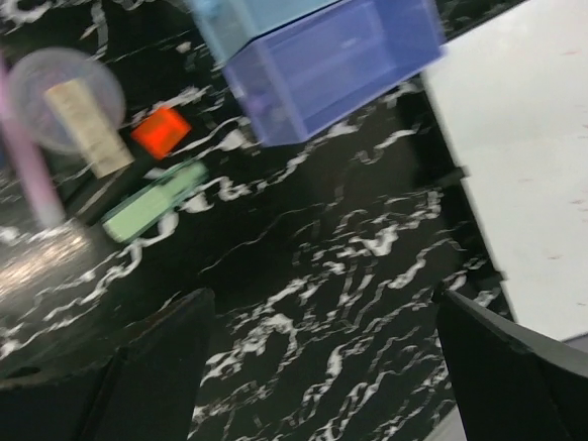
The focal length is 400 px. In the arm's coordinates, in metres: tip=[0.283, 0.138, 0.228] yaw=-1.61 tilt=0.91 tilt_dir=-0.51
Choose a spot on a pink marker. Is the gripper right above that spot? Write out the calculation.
Pink marker: pixel (25, 156)
Spot straight below the gripper: (199, 250)
Offset right in the picture ≈ -0.113 m
Offset up in the picture ≈ 0.070 m
Picture right, in the arm's axes = (cos(yaw), sin(yaw)) = (cos(-1.61), sin(-1.61)) = (-0.039, -0.999)
Picture up, in the arm's axes = (-sin(yaw), cos(yaw)) = (0.999, -0.039)
Move = offset right × picture right + offset up × picture up = -0.113 × (-0.039, -0.999) + 0.070 × (0.999, -0.039) = (0.074, 0.110) m
Target = tip + move = (0.283, 0.138) + (0.074, 0.110) = (0.357, 0.248) m
Length of the move = √(0.074² + 0.110²) = 0.133 m
Lined up (within 0.02 m)? 0.133 ≥ 0.02, so no
